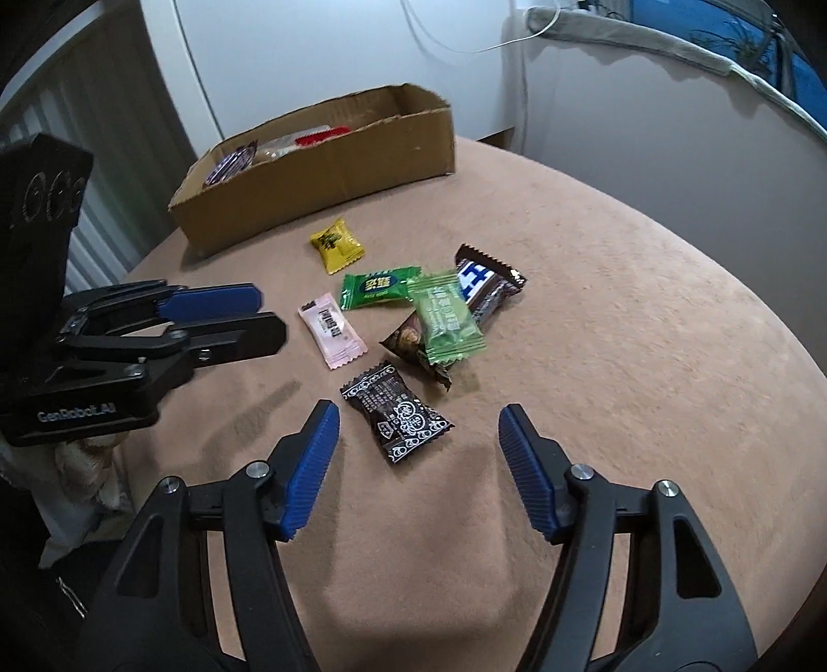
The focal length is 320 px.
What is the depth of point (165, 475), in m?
0.125
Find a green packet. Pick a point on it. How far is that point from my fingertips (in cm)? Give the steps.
Where the fingertips would meet: at (418, 414), depth ≈ 12.9 cm
Green packet: at (452, 334), depth ≈ 13.1 cm
Ahead = object depth - fingertip depth = 13.1 - 12.9 = 0.2 cm
Right of the fingertips ≈ 1.4 cm
Down from the fingertips ≈ -3.3 cm
Straight-line distance = √(ahead² + right² + down²) = √(0.2² + 1.4² + (-3.3)²) = 3.6 cm
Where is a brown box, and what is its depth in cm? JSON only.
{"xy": [400, 141], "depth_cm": 22.2}
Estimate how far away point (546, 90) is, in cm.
51.0
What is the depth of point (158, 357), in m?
0.084
